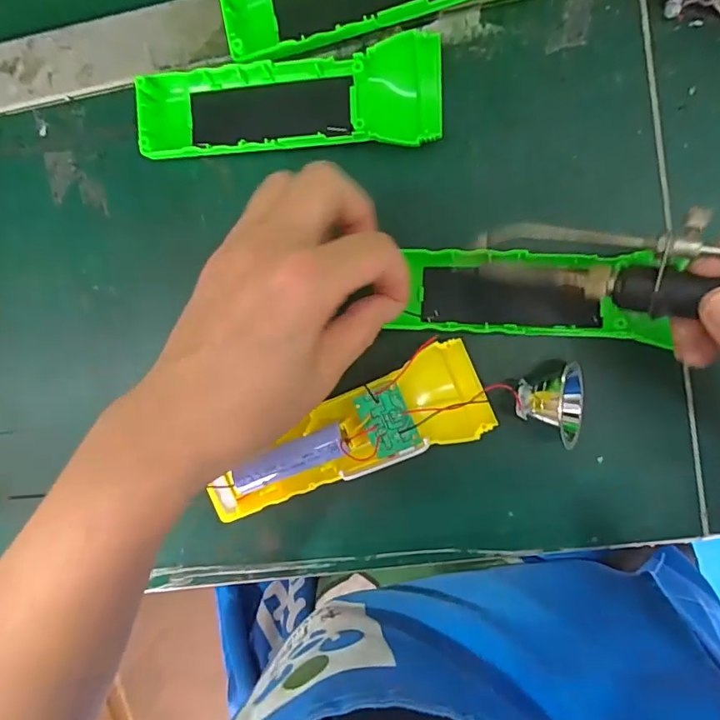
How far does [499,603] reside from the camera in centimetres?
22.3

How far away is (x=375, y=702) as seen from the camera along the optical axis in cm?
13.4

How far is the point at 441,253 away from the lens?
25.6cm

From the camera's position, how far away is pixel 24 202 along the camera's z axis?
0.296 m

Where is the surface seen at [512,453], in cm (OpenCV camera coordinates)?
(8.8, 5.4, 28.3)

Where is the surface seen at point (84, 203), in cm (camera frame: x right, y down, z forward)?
(-16.3, -9.3, 29.3)

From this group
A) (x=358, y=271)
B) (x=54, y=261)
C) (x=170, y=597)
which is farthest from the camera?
(x=170, y=597)

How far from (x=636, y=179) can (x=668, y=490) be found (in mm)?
166

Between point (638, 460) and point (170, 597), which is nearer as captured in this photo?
point (638, 460)

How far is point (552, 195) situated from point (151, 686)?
0.673 meters

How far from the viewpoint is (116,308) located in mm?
298

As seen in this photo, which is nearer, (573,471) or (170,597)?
(573,471)

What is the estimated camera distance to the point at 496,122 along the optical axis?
26.2 cm

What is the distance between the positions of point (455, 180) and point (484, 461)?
0.157 meters

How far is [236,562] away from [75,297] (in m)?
0.187

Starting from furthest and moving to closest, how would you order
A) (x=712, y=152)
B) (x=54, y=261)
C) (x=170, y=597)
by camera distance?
(x=170, y=597) → (x=54, y=261) → (x=712, y=152)

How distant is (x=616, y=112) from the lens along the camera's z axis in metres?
0.258

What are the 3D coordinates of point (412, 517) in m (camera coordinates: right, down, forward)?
(0.031, 0.093, 0.293)

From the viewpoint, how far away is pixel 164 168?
0.943ft

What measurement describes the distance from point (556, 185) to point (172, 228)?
216mm

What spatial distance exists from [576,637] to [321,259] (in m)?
0.181

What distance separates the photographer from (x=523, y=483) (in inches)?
11.06
